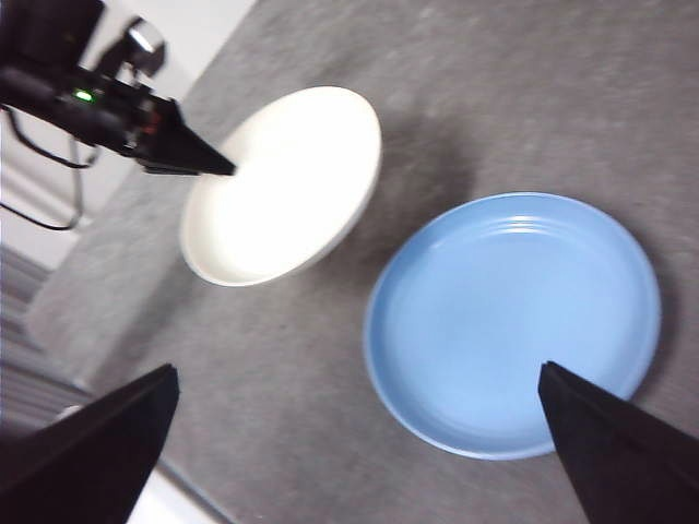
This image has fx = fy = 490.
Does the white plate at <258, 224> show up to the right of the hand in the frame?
No.
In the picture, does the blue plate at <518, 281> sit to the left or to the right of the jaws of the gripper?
right
